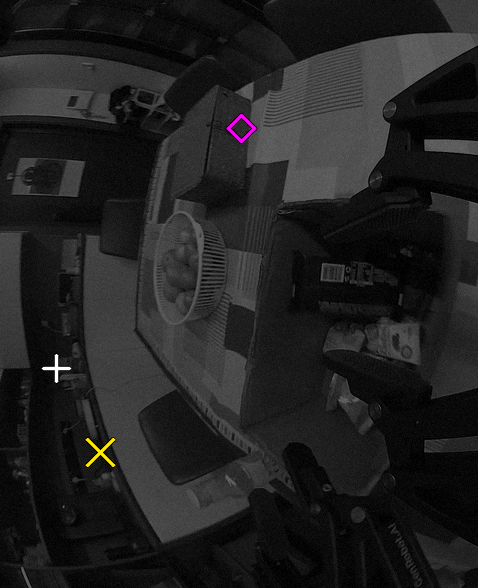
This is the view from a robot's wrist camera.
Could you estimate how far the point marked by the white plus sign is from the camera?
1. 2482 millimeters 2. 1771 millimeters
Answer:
2
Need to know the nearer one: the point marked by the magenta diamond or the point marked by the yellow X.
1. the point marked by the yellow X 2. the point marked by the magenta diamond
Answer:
2
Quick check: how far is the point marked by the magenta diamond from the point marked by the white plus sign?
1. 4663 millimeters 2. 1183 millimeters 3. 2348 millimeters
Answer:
3
